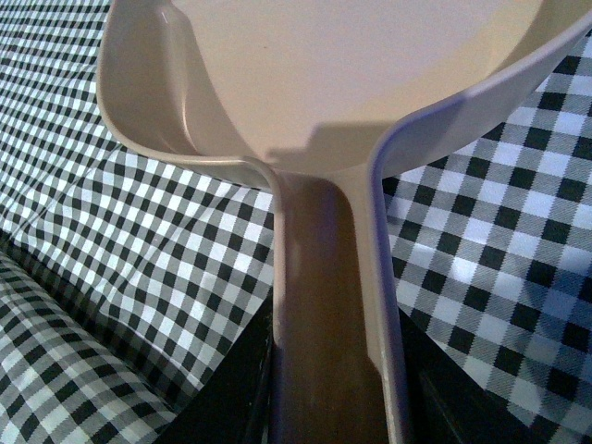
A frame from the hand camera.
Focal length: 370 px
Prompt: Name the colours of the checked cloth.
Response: The checked cloth is black and white.

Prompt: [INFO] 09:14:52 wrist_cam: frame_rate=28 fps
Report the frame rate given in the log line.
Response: The frame rate is 28 fps.

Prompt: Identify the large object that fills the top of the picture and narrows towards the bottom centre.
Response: It is a smooth, scoop-shaped object that looks like a dustpan.

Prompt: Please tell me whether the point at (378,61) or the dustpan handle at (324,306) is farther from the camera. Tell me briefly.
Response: My answer is the point at (378,61).

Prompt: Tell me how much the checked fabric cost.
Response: Can't tell from the photo.

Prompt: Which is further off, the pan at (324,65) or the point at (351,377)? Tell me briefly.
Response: the pan at (324,65)

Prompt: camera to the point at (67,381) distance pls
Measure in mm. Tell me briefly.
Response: 203 millimeters from the camera.

